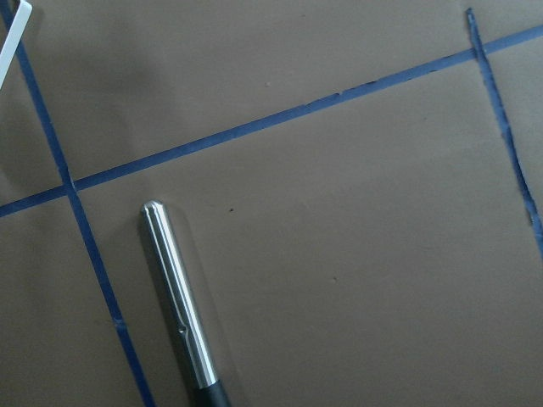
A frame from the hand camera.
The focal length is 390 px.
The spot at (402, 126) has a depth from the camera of 14.3 inches.
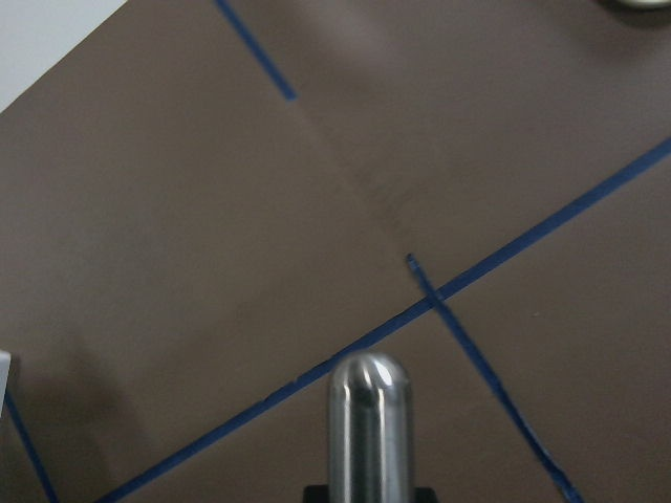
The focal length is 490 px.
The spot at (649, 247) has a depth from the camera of 13.4 inches.
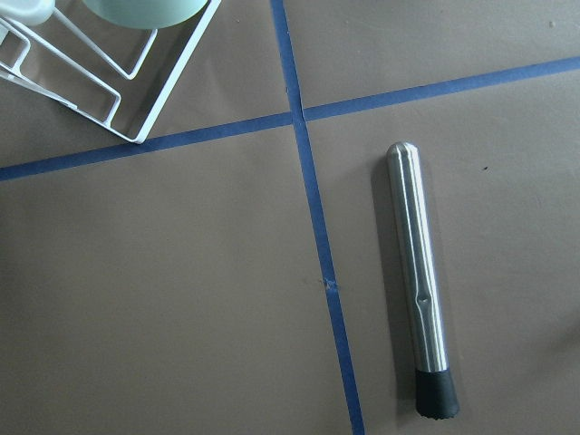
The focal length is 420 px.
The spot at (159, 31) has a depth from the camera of 12.5 inches.
